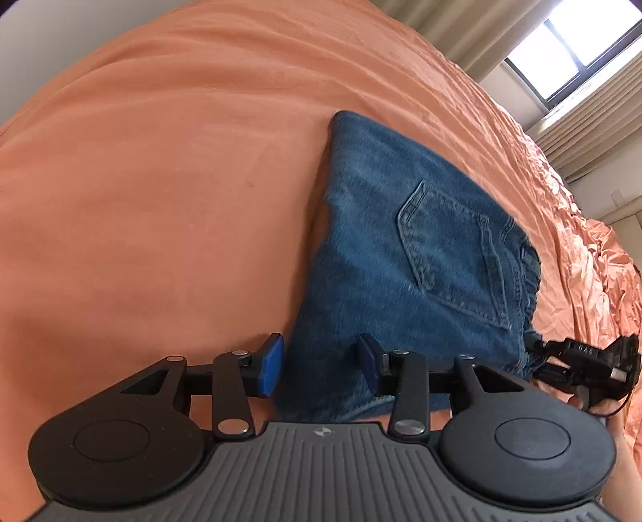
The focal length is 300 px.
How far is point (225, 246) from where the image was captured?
160 millimetres

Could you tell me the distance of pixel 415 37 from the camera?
0.613m

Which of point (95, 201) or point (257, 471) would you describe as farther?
point (95, 201)

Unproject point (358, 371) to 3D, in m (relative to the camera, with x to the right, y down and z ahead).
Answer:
(0.018, 0.057, 0.152)

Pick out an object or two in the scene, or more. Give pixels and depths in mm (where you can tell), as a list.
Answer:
- window [574,44]
- orange bedsheet [169,169]: 155 mm

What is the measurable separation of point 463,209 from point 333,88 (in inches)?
7.16

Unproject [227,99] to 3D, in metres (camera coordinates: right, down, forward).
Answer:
(-0.077, -0.132, 0.198)

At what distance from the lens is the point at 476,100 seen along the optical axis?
0.610 m

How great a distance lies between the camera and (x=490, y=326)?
0.711 ft

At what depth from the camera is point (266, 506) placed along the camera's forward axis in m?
0.038

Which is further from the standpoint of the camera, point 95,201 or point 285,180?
point 285,180

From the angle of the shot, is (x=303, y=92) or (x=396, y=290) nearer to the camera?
(x=396, y=290)

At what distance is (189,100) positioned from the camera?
18.0 centimetres

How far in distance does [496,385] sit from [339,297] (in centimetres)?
10.0

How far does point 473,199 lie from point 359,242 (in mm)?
179

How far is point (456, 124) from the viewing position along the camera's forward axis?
0.422 metres

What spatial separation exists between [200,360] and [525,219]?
0.565 m

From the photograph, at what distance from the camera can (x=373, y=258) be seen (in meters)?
0.184
